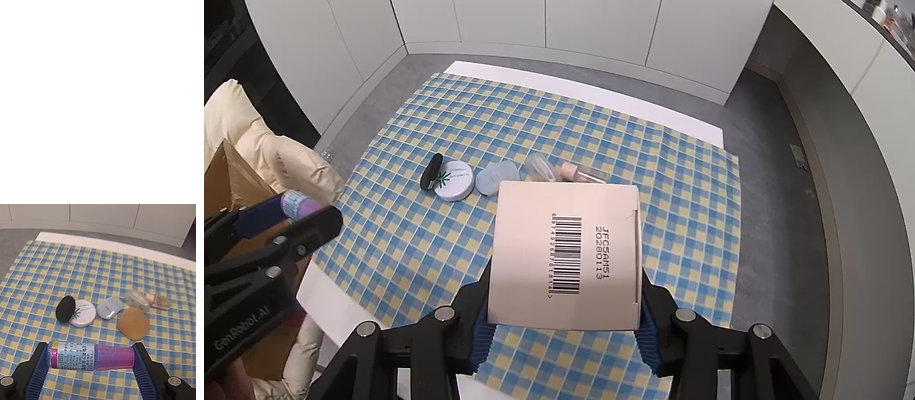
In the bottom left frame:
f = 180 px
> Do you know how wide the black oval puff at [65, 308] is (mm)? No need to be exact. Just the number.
54
